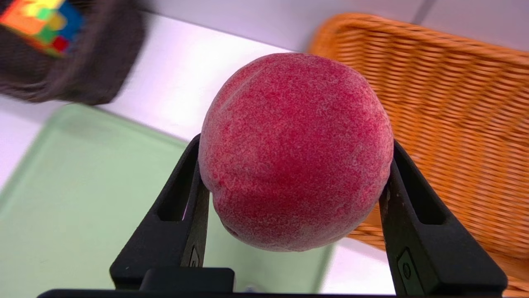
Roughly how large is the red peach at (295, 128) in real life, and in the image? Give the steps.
Real span ≈ 6.7 cm
Opposite edges: (295, 53), (295, 251)
Span in the image = 251 − 53 = 198 px
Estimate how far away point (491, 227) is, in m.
0.26
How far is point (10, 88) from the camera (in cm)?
25.4
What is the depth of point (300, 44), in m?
0.34
